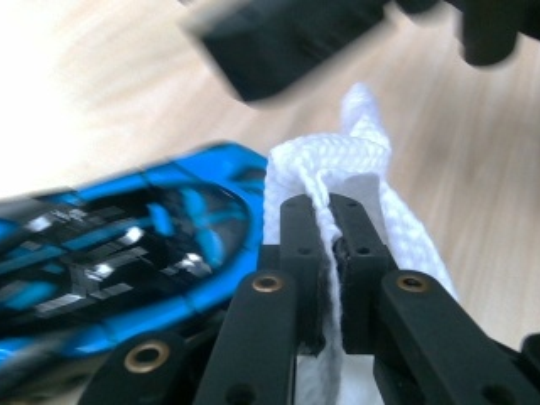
What's the depth to the surface at x=26, y=198? The range from the camera to the surface at x=26, y=198 is 12.7 centimetres.
How far does the surface at x=464, y=162 lie from the point of view of this shot? As far as I can tell, the surface at x=464, y=162 is 20.3 centimetres from the camera.
Let me know the depth of the surface at x=118, y=108. The camera is separated from the surface at x=118, y=108 by 19.0 centimetres.
the depth at the surface at x=527, y=210? The scene depth at the surface at x=527, y=210 is 19.1 centimetres.
